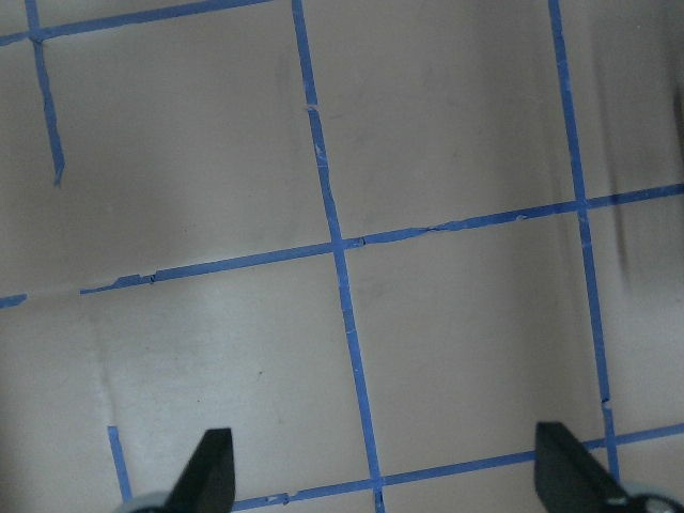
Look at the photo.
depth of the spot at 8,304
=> Looks like 47.4cm.
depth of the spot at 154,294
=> Looks like 47.6cm.
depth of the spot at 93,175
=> Looks like 46.7cm.
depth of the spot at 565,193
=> Looks like 47.9cm.
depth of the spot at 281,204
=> Looks like 47.3cm.
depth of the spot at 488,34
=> Looks like 46.6cm.
